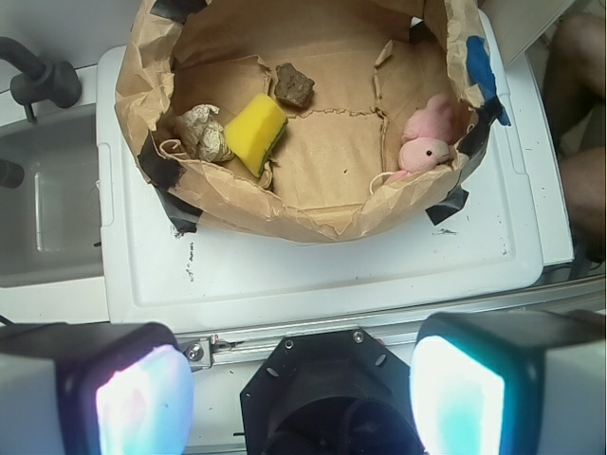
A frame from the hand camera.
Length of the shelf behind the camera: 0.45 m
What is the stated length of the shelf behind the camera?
0.45 m
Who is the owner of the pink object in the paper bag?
The photo cannot show that.
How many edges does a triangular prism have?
Nine edges
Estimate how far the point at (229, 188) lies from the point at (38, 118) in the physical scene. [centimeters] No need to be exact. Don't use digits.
Thirty-two centimetres
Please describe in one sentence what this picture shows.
An open brown paper bag holding several small items rests on a white surface beside a grey sink, with a gripper visible at the bottom of the view.
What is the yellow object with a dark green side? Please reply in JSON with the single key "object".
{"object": "sponge"}
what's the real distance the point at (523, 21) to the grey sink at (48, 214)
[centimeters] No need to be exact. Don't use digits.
Fifty-five centimetres
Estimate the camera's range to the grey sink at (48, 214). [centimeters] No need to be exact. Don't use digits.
Thirty-seven centimetres
